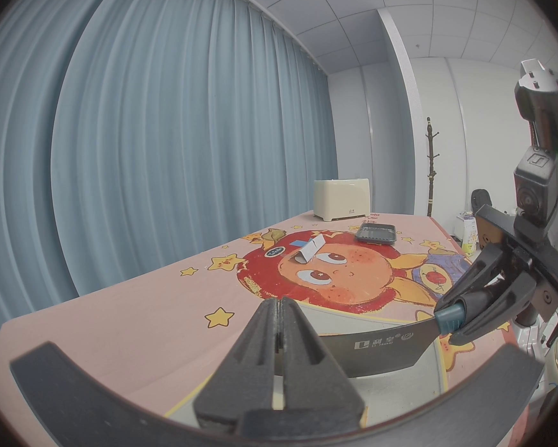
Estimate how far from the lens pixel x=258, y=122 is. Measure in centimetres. About 114.2 centimetres.
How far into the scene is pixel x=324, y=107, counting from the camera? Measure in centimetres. About 212.8 centimetres.
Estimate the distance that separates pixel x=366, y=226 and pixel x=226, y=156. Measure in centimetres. About 87.9 centimetres.
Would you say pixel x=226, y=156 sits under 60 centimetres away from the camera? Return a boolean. False
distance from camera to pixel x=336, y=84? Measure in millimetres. About 2166 millimetres.
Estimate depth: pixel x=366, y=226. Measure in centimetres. About 51.2 centimetres.
